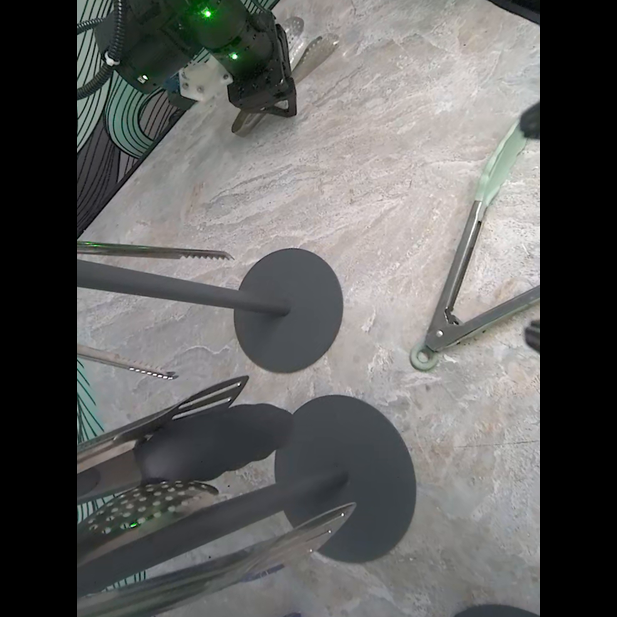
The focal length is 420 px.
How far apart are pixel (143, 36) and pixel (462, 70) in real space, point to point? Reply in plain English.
Taking depth into account, pixel (143, 36) and pixel (462, 70) are 30.7cm apart.

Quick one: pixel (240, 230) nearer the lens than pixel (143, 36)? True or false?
false

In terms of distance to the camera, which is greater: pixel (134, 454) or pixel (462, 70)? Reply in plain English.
Ranking pixel (134, 454) and pixel (462, 70) by depth, the farther comes out as pixel (462, 70).

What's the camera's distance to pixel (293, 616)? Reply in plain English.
In this image, the depth of pixel (293, 616) is roughly 44.6cm.

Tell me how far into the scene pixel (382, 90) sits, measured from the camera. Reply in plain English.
Pixel (382, 90) sits 46.3cm from the camera.

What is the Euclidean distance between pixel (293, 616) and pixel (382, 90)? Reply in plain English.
The distance of pixel (293, 616) from pixel (382, 90) is about 54.2cm.

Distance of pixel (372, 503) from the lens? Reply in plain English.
Pixel (372, 503) appears at a camera distance of 42.4cm.

